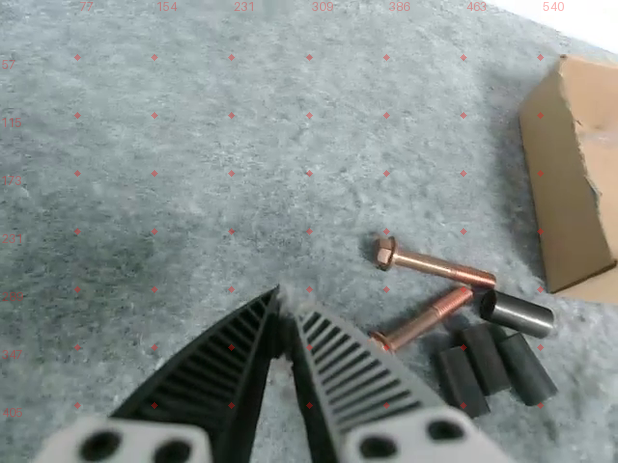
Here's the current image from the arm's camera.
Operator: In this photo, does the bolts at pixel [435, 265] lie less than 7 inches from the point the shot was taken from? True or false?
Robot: False.
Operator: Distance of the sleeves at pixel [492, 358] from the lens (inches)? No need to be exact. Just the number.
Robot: 9
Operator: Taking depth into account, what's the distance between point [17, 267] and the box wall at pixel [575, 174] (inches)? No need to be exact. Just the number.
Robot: 12
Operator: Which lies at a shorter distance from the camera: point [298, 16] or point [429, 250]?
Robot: point [429, 250]
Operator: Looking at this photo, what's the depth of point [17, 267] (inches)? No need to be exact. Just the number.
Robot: 8
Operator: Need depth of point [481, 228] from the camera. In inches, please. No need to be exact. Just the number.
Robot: 11
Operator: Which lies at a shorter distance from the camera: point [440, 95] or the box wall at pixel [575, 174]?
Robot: box wall at pixel [575, 174]
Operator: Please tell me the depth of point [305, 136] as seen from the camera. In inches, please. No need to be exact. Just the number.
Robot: 11
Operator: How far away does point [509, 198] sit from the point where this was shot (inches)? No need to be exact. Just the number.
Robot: 12
